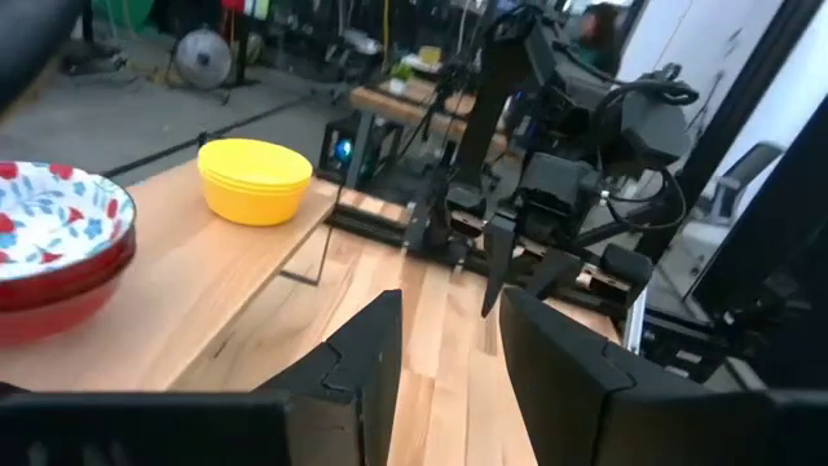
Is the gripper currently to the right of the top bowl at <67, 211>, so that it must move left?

Yes.

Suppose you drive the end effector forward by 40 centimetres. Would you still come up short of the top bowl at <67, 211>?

No.

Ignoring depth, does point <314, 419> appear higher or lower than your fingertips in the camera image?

Lower.

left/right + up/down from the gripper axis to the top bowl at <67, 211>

24.8 centimetres left and 2.4 centimetres down.

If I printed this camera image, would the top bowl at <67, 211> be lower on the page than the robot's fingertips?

No.

